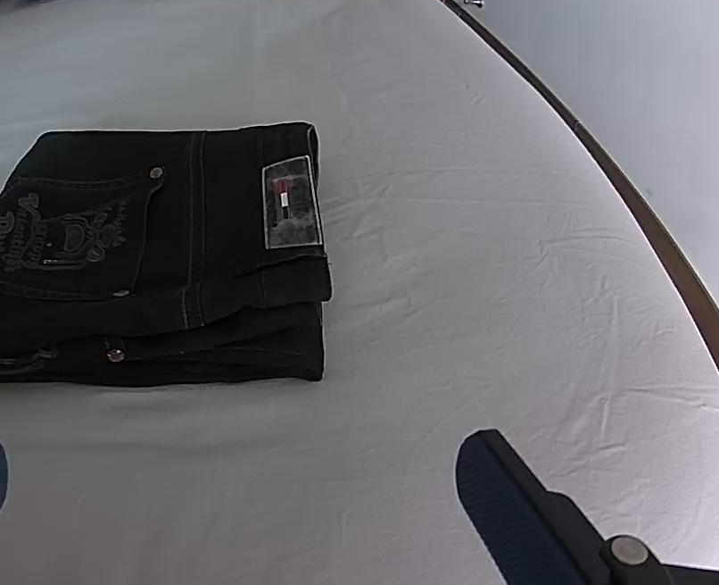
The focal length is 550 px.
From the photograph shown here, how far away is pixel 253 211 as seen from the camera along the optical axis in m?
0.348

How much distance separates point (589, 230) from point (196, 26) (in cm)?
59.9

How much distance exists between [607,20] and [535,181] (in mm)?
1361

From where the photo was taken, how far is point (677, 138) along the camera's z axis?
1.225m

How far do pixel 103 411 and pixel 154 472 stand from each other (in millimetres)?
49

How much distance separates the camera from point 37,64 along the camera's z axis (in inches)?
24.46

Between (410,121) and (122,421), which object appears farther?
(410,121)

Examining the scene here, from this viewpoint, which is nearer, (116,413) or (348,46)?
(116,413)

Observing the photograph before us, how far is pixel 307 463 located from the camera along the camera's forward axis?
25.9 cm

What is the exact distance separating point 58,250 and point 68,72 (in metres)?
0.410

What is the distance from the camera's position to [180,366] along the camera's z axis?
0.282 m

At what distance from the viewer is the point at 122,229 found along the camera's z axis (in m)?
0.336

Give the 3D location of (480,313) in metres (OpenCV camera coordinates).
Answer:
(0.074, 0.013, 0.330)

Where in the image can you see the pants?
[140, 254]

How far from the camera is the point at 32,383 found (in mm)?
273

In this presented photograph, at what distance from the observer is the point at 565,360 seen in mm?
306

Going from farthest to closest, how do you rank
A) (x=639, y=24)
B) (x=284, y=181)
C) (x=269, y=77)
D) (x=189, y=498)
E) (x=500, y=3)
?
(x=500, y=3) → (x=639, y=24) → (x=269, y=77) → (x=284, y=181) → (x=189, y=498)

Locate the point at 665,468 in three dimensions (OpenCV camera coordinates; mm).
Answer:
(173, 93, 257)
